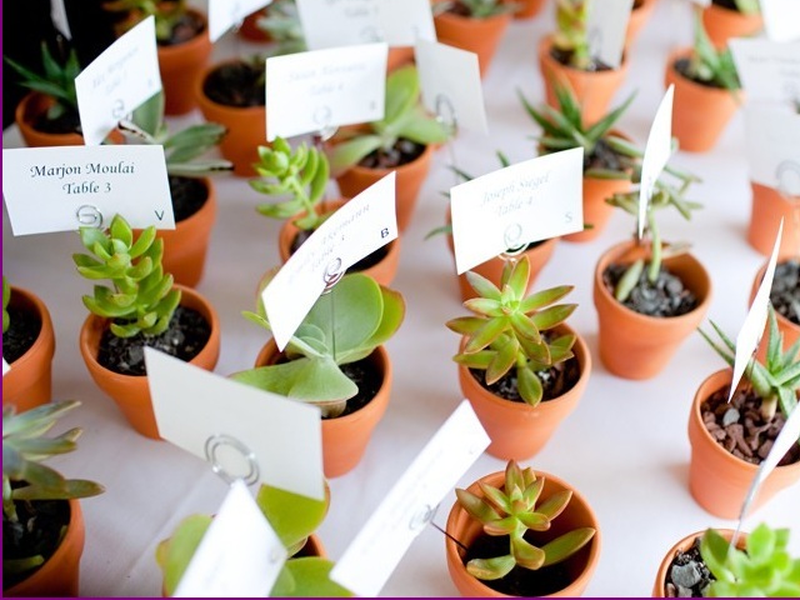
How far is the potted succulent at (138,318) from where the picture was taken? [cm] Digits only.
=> 66.2
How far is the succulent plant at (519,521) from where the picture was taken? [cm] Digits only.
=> 59.3
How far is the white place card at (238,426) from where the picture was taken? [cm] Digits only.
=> 56.2
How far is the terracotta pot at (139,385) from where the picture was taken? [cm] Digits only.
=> 64.3
